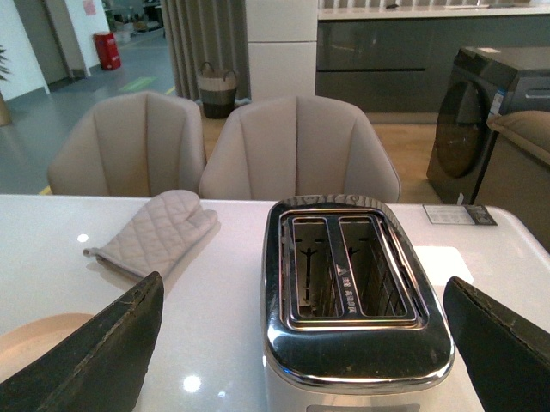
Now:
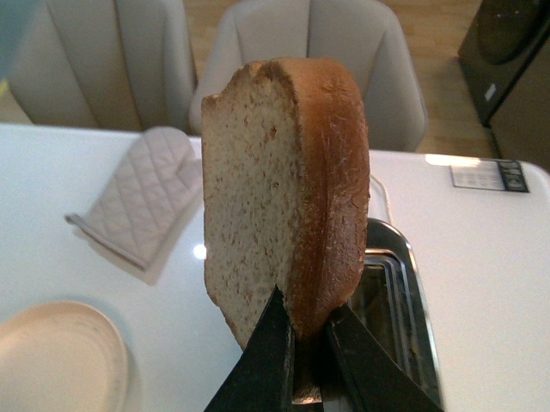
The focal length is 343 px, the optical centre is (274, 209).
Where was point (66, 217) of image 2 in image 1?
[84, 251]
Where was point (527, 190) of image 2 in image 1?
[495, 224]
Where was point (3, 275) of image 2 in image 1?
[15, 299]
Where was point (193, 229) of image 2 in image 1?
[203, 257]
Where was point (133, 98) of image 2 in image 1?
[149, 185]
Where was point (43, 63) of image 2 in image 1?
[79, 155]
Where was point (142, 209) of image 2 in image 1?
[155, 241]
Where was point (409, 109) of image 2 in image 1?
[383, 173]
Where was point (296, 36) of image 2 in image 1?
[287, 126]
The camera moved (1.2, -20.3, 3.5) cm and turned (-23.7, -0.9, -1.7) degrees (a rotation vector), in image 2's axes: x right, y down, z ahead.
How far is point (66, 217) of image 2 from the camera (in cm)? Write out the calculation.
Same point in image 1: (84, 251)
Lens distortion: small
Without the rotation = (84, 251) rotated by (23.7, 0.9, 1.7) degrees = (85, 100)
Parallax in y = 100 - 217 = -117 px
Pixels from centre = 100 - 209 = -109 px
Depth = (focal length * move down - pixels from centre * move ahead) / parallax = (343 * (-20.3) - (-109) * 3.5) / (-117) = (-6962.9 - (-381.5)) / (-117) = -6581.4 / (-117) = 56.3 cm
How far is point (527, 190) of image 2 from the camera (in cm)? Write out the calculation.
Same point in image 1: (495, 224)
Lens distortion: small
Without the rotation = (495, 224) rotated by (23.7, 0.9, 1.7) degrees = (520, 83)
Parallax in y = 83 - 190 = -107 px
Pixels from centre = 83 - 209 = -126 px
Depth = (focal length * move down - pixels from centre * move ahead) / parallax = (343 * (-20.3) - (-126) * 3.5) / (-107) = (-6962.9 - (-441)) / (-107) = -6521.9 / (-107) = 61.0 cm
